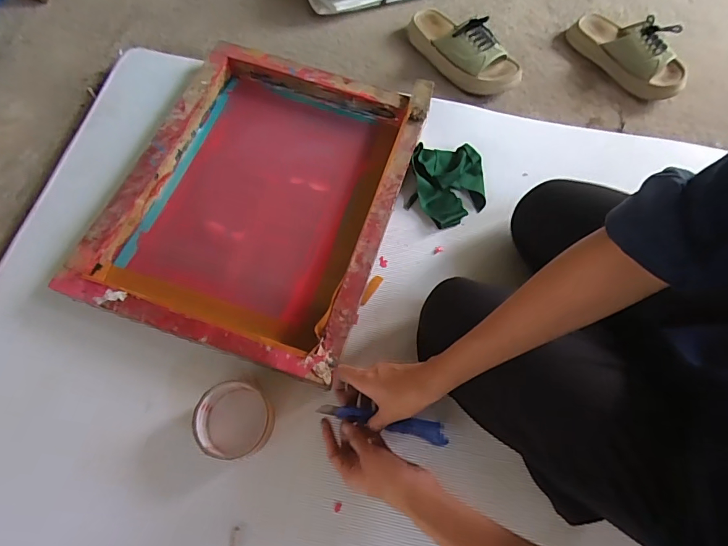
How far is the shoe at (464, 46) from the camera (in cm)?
76.5
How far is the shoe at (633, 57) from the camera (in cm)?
78.9
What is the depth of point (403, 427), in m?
0.46
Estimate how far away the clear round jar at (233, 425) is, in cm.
47.6
